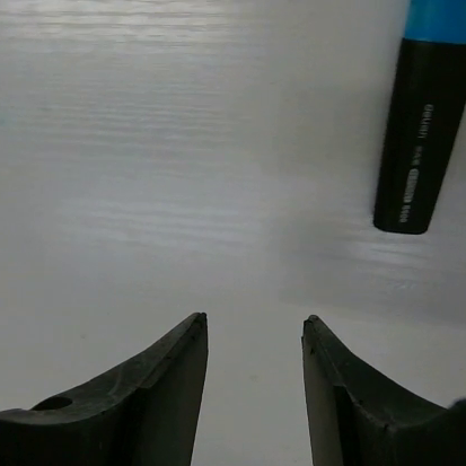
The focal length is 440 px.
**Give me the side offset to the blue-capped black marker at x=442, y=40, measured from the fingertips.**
right: 62 mm

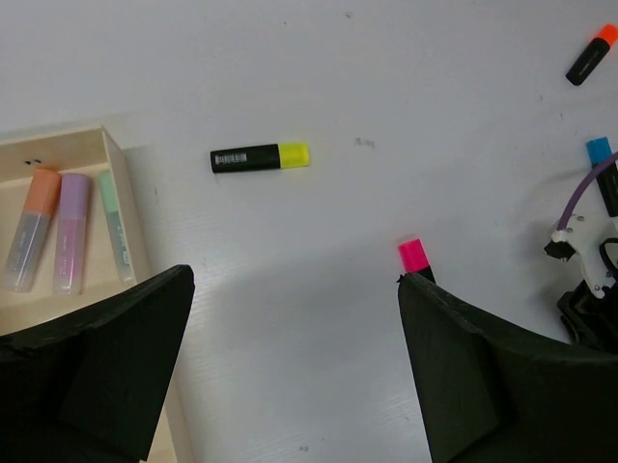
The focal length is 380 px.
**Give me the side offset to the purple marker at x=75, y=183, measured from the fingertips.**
left: 222 mm

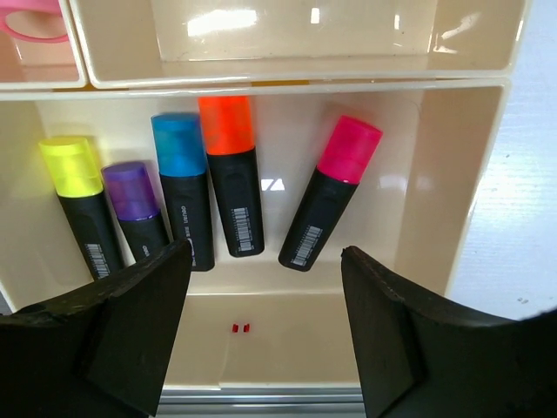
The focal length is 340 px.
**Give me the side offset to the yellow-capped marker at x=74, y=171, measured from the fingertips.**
left: 111 mm

